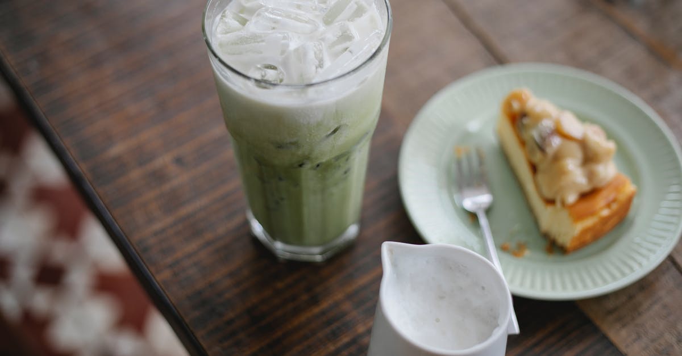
What's the straight distance from the slice of cheesecake located at (564, 170) over to the spot at pixel (212, 128)?
Answer:
It comes to 24.4 centimeters.
Is the caramel topping less than 30 centimeters out from the lens? (yes/no)
Answer:
No.
What's the camera depth reading for the slice of cheesecake?
Answer:
Around 60.2 centimeters.
What distance separates the silver fork from the camera?
Answer:
It's 62.4 centimeters away.
From this vantage point, how far off is the fork handle?
Answer:
58.1 centimeters.
Next, the distance between the silver fork located at (478, 200) and the fork handle located at (495, 260).
Answer:
approx 5.6 centimeters
Find the depth of the spot at pixel (619, 187).
Answer:
Around 60.2 centimeters.
